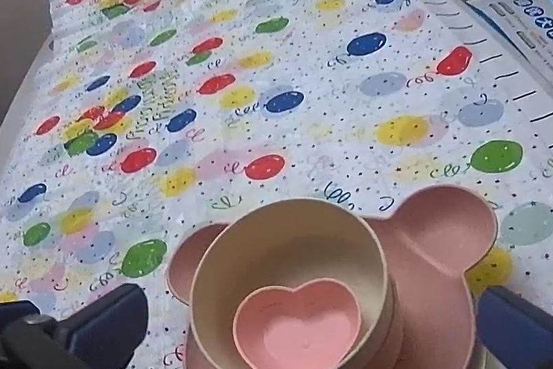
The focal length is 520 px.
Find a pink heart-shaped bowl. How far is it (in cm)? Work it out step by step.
Pixel: (297, 332)
Edge pixels: (234, 344), (361, 324)
Apparent size = √((361 − 234)² + (344 − 324)²) = 129 px
Physical size ≈ 7.4 cm
Depth = focal length × physical size ÷ apparent size = 520 × 7.4 ÷ 129 = 29.8 cm
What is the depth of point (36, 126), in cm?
76.2
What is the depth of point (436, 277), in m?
0.326
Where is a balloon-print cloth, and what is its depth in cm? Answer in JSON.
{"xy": [255, 113], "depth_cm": 58.9}
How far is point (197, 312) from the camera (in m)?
0.275
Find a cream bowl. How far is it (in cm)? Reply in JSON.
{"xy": [287, 244], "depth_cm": 30.8}
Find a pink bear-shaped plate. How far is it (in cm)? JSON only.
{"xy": [446, 235], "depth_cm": 33.9}
